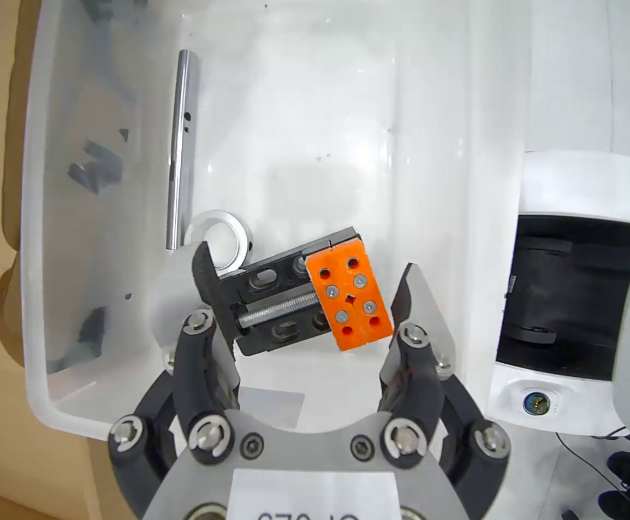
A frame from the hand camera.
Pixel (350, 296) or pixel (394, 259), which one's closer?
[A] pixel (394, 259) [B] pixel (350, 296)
[B] pixel (350, 296)
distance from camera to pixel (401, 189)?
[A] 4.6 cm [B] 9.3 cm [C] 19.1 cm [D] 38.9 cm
[C] 19.1 cm
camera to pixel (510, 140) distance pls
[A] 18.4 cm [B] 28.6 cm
[A] 18.4 cm
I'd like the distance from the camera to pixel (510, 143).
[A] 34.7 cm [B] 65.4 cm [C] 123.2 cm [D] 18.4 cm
[D] 18.4 cm
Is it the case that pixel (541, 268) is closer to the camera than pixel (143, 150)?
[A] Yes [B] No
[B] No
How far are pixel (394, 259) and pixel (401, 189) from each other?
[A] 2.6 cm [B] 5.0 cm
[B] 5.0 cm
